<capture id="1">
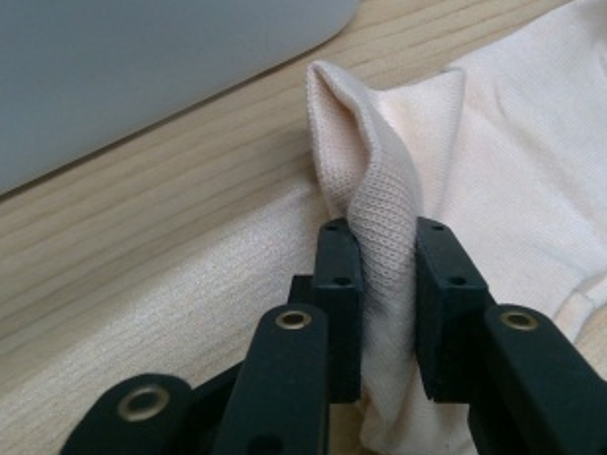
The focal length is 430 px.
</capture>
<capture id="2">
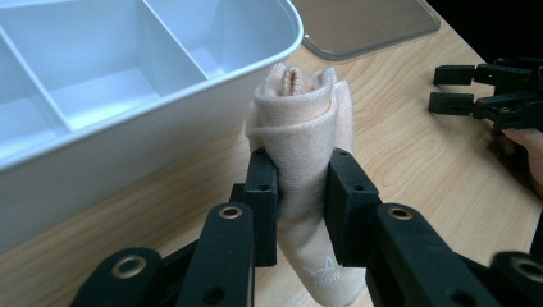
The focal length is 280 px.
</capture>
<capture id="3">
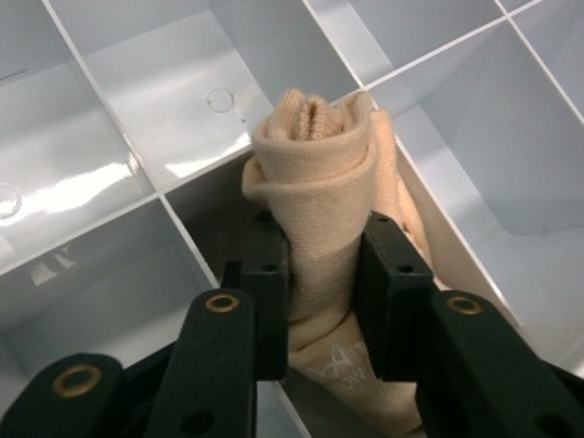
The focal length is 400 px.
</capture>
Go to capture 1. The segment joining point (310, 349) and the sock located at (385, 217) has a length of 3.6 cm.
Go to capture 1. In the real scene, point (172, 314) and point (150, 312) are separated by 0.5 cm, point to point.
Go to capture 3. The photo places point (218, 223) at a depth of 14.4 cm.
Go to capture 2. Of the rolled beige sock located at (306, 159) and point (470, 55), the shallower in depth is the rolled beige sock located at (306, 159).
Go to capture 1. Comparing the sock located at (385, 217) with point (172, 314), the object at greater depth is point (172, 314).
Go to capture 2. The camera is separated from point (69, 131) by 10.1 cm.
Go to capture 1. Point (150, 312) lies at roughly 10.8 cm from the camera.
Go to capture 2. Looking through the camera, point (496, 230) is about 26.2 cm away.
